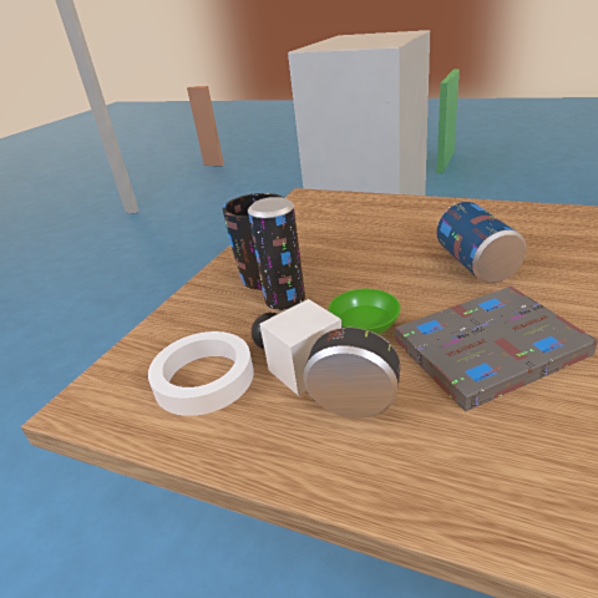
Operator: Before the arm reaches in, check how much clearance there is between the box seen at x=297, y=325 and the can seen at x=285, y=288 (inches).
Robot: Roughly 3 inches
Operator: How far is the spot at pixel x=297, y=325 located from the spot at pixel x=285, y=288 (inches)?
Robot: Roughly 5 inches
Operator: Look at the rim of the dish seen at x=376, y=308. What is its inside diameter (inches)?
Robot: Roughly 3 inches
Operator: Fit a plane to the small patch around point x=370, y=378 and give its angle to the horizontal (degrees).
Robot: Roughly 90°
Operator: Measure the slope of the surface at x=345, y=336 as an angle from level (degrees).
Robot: Roughly 5°
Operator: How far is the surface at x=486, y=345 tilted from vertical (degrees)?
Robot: Roughly 90°
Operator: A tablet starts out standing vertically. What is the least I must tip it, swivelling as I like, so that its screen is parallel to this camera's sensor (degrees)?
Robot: Roughly 32°
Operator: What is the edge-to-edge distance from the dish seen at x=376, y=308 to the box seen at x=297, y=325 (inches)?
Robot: Roughly 1 inch
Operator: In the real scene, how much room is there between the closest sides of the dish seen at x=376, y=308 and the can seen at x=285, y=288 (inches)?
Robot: Roughly 2 inches
